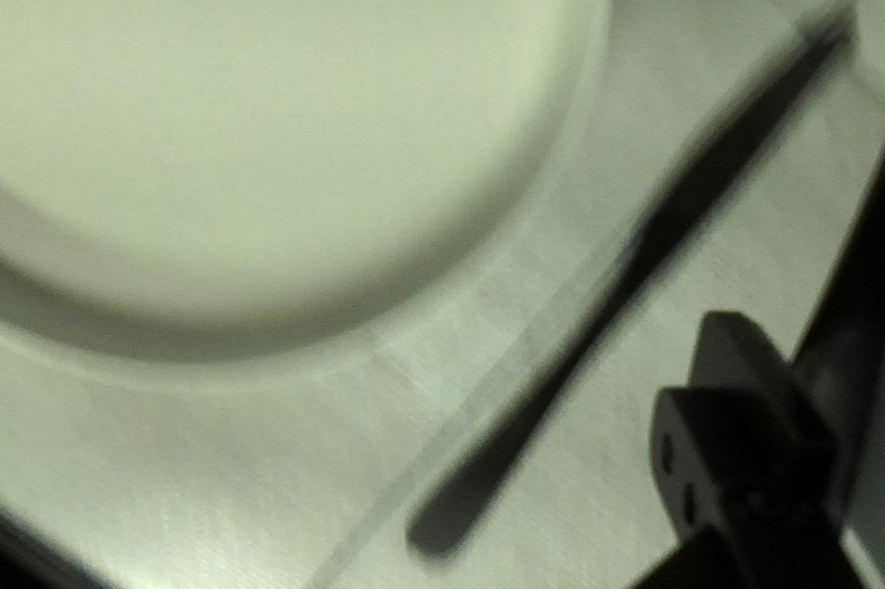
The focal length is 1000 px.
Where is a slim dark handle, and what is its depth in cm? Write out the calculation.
Pixel: (447, 517)
Edge pixels: (420, 550), (837, 14)
Size in pixels = sqrt((837 - 420)**2 + (550 - 14)**2) = 679 px
Physical size ~ 23.6 cm
Depth = focal length * physical size / size in pixels = 1000 * 23.6 / 679 = 34.8 cm
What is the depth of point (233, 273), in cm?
33.7
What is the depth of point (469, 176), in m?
0.337
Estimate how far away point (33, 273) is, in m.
0.331
